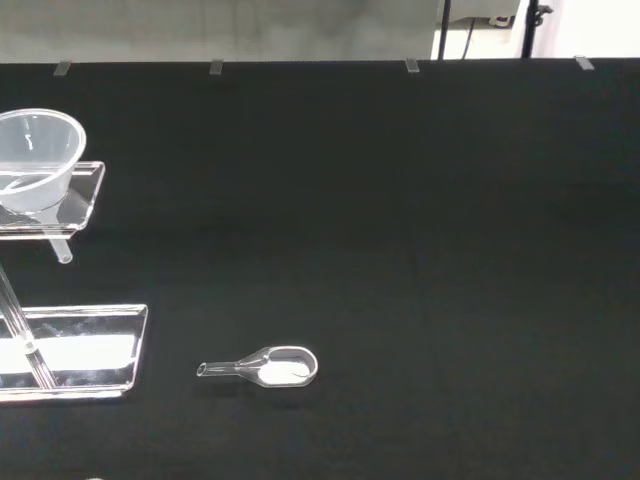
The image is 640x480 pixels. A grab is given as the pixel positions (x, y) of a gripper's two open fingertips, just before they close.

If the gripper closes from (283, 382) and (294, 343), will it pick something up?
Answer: Yes

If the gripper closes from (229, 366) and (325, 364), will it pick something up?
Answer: Yes

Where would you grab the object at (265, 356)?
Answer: [[274, 382], [283, 345]]

